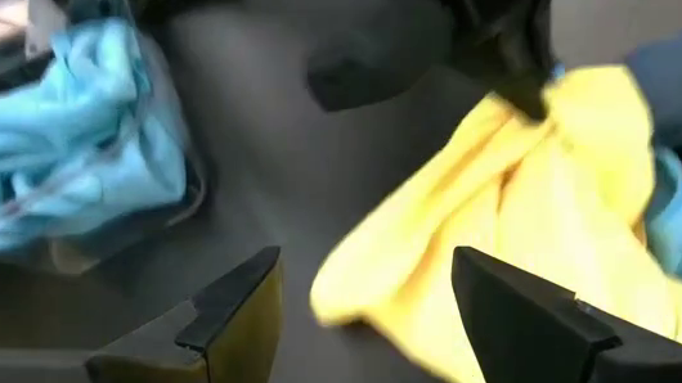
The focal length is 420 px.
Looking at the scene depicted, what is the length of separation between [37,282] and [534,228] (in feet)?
1.228

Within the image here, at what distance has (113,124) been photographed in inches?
12.01

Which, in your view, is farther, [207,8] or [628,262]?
[207,8]

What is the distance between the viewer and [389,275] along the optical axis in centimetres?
24.7

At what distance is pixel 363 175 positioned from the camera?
320 mm

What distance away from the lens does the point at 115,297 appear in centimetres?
31.3

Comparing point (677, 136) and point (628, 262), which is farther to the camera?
point (677, 136)

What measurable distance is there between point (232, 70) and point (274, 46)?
4.8 cm

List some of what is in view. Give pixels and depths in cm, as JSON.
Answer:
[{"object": "yellow towel", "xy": [521, 210], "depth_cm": 21.8}]

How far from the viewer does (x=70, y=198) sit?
0.272m

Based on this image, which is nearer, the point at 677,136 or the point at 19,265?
the point at 677,136

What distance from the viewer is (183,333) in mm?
63

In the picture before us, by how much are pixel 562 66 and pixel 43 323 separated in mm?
457

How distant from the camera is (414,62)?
0.154m

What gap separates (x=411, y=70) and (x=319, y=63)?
0.122ft

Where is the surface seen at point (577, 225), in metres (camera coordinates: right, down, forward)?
(0.115, 0.017, 0.204)

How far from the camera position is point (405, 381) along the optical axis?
9.61 inches

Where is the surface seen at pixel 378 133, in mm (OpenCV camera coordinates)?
(30, -47, 337)
